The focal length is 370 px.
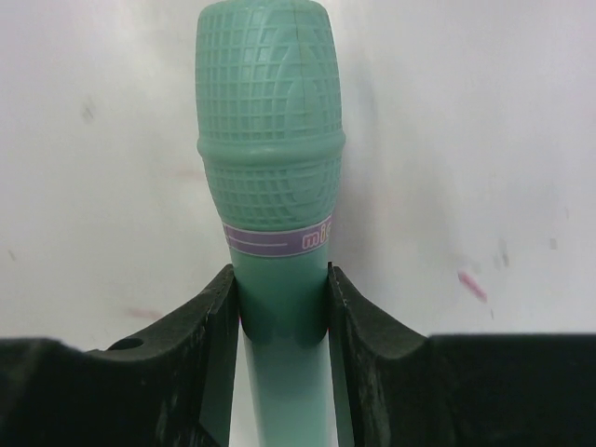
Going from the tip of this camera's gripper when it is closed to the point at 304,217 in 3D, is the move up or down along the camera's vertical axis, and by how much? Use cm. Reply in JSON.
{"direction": "up", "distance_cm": 2.2}

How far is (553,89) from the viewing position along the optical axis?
14.4 centimetres

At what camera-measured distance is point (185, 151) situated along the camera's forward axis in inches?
6.12

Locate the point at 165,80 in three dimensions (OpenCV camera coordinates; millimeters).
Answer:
(-55, -59, 147)

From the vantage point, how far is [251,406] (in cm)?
19.6

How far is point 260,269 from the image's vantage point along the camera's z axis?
115mm

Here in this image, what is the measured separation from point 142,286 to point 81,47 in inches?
4.16

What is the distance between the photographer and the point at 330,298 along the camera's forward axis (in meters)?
0.121

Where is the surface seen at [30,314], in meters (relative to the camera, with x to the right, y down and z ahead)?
(-0.137, 0.045, 0.182)

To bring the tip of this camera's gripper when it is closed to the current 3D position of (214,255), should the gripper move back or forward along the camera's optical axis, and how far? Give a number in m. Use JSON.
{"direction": "forward", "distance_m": 0.021}

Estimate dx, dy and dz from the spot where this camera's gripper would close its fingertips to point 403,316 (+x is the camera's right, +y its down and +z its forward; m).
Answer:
(0.056, 0.024, 0.028)

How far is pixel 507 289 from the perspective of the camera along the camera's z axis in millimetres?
171

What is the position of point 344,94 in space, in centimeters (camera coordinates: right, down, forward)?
(1.8, -5.3, 14.7)

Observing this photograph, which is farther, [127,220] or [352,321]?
[127,220]

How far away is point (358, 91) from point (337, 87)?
47mm

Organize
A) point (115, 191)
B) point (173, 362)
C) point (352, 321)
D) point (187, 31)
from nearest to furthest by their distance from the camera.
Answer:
point (173, 362)
point (352, 321)
point (187, 31)
point (115, 191)

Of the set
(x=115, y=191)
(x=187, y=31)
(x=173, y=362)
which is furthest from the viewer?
(x=115, y=191)

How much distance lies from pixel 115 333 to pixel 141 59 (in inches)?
5.18

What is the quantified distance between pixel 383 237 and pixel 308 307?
58 mm

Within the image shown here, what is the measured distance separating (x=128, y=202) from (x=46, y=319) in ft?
0.264

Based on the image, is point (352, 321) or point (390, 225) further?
point (390, 225)

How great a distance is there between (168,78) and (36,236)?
0.098 metres

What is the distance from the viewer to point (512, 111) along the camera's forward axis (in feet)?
0.482

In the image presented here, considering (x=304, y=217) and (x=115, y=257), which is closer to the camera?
(x=304, y=217)

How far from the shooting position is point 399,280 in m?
0.171

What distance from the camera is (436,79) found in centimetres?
14.4

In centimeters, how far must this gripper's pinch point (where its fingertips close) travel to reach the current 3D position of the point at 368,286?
4.6
